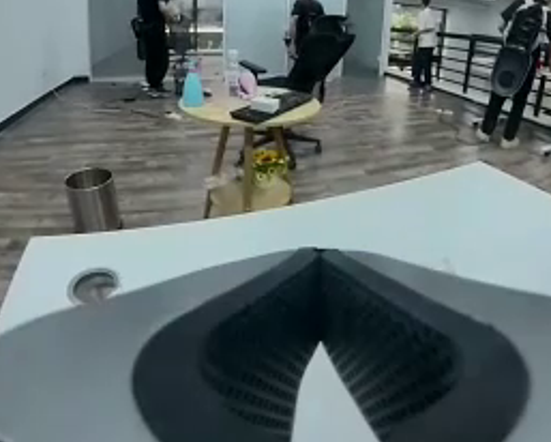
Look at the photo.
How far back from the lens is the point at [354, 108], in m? Around 3.71 m.
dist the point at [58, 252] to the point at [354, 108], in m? Around 3.76 m.
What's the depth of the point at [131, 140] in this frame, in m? Around 2.75 m.
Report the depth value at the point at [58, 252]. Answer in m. Around 0.45 m.
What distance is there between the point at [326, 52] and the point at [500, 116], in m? Around 2.83 m.
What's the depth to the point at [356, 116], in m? Around 3.44 m.
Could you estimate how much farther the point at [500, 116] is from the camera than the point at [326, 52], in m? Around 1.44 m.
